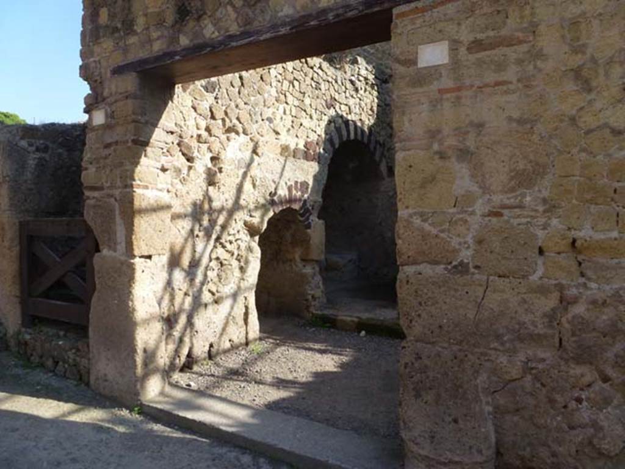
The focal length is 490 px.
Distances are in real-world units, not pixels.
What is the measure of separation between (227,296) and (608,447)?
3235 millimetres

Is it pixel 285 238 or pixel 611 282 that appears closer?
pixel 611 282

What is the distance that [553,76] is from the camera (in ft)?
6.72

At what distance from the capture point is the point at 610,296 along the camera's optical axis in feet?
6.43

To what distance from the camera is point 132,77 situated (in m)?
3.39

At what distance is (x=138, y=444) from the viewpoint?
9.61 ft

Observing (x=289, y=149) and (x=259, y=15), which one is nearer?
(x=259, y=15)

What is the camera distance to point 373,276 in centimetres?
810

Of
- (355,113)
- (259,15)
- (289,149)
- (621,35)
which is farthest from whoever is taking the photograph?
(355,113)

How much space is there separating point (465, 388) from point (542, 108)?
50.1 inches

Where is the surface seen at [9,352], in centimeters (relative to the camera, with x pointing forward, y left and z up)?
(440, 273, -106)

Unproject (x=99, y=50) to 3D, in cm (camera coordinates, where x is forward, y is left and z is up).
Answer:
(359, 156, 135)

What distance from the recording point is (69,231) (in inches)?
156

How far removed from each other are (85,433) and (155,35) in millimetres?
2588

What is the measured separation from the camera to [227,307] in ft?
14.9

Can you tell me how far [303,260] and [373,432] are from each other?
323 centimetres

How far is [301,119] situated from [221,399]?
334 centimetres

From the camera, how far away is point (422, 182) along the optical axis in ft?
7.56

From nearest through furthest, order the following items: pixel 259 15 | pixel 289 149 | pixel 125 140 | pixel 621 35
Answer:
pixel 621 35 → pixel 259 15 → pixel 125 140 → pixel 289 149

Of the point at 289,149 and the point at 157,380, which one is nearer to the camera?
the point at 157,380

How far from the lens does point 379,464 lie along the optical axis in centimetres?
248

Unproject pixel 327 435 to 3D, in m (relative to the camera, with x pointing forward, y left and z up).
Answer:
(2.86, -0.09, -1.17)

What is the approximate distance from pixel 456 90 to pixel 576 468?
171 centimetres
